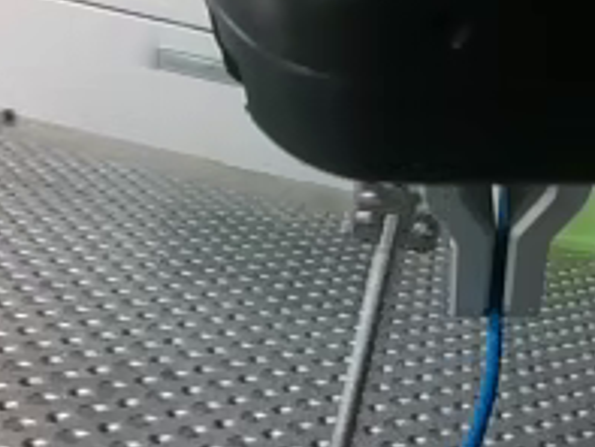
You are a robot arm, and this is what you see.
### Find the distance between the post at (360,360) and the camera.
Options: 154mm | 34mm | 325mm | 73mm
325mm

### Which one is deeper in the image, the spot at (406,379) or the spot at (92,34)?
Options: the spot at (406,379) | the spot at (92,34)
the spot at (92,34)

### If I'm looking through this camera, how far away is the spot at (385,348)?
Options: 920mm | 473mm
473mm

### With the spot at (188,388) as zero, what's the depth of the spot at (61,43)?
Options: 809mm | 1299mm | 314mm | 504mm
809mm

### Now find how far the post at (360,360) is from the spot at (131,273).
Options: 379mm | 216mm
216mm

